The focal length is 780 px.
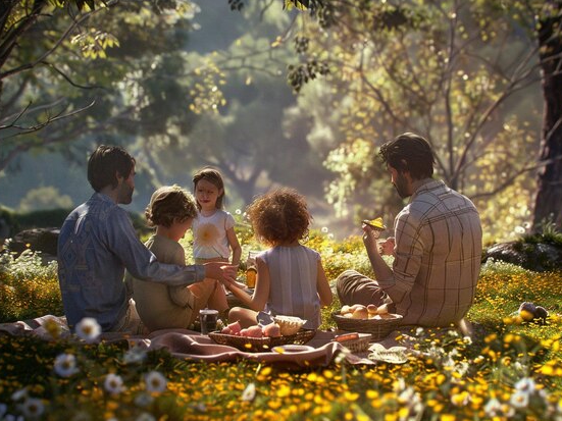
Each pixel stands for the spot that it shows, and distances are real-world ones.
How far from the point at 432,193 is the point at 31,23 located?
5.35 meters

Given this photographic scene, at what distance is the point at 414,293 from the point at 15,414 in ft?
13.7

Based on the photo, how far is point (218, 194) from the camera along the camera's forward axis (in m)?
9.99

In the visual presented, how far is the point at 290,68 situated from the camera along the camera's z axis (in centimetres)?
1529

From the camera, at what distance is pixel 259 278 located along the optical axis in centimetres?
715

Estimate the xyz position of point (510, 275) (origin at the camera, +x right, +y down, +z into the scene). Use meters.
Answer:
(3.74, 1.06, 12.80)

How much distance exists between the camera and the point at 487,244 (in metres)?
15.8

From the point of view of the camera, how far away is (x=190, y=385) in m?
5.37

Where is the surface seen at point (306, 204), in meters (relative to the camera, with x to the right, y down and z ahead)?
(0.24, -0.06, 7.31)

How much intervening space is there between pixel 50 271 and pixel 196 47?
178ft

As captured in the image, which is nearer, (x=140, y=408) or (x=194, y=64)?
(x=140, y=408)

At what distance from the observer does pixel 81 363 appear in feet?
18.6

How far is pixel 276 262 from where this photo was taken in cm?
714

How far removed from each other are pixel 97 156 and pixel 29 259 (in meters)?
7.08

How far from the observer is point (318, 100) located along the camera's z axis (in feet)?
159

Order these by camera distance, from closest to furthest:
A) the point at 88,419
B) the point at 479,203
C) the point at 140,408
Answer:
1. the point at 88,419
2. the point at 140,408
3. the point at 479,203

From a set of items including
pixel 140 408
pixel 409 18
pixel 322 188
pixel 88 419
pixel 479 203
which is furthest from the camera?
pixel 322 188

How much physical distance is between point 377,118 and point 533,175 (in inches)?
332

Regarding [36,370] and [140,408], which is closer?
[140,408]

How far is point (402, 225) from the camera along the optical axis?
742cm

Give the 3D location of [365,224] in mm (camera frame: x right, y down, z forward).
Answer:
(813, 137, 7542)

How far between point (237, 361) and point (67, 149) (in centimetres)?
2963
